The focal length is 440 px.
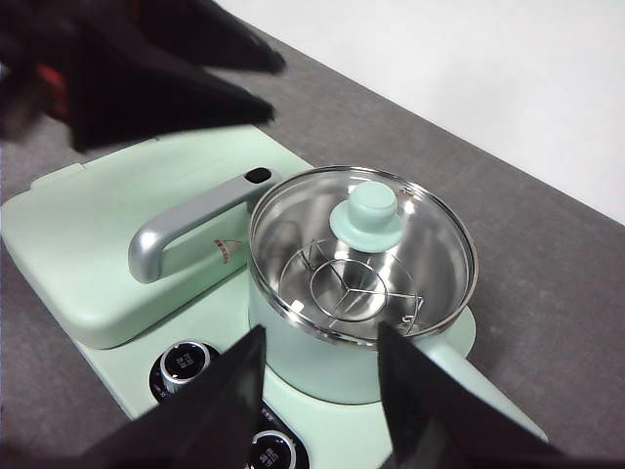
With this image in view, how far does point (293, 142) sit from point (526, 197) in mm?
331

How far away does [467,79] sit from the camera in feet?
2.11

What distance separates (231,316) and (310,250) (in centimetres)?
8.2

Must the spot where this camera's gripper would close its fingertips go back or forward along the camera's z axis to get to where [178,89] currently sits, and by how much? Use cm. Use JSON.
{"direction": "forward", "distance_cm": 3.4}

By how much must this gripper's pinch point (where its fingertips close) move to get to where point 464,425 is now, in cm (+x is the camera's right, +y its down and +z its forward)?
(2.3, 0.2, -5.0)

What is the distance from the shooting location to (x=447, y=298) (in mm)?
314

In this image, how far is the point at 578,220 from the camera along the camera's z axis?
583mm

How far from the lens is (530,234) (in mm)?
553

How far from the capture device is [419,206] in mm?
348

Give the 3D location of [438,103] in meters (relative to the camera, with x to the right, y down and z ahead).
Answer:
(0.186, -0.204, 0.694)

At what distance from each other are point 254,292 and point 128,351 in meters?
0.11

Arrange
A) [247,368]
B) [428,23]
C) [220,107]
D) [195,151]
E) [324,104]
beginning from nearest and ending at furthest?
1. [247,368]
2. [220,107]
3. [195,151]
4. [428,23]
5. [324,104]

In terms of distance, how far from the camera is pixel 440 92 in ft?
2.24

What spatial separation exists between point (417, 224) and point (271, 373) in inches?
6.33

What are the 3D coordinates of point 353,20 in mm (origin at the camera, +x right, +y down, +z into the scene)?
(54, -351, 729)

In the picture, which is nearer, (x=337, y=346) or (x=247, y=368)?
(x=247, y=368)

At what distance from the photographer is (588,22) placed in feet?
1.68

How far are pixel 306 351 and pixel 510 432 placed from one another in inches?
8.37

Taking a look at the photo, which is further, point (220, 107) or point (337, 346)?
point (337, 346)

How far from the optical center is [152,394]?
30.3 centimetres

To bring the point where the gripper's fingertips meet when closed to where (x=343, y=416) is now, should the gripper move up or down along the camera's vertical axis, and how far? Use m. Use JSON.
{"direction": "down", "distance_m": 0.099}

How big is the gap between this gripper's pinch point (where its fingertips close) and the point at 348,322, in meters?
0.23

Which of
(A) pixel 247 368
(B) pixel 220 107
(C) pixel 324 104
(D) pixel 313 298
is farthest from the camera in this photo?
(C) pixel 324 104

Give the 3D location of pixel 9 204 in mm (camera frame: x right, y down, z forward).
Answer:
(-256, -23, 363)

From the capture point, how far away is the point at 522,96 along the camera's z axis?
23.75 inches

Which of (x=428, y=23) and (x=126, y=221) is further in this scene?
(x=428, y=23)

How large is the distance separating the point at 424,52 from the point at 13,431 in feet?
2.19
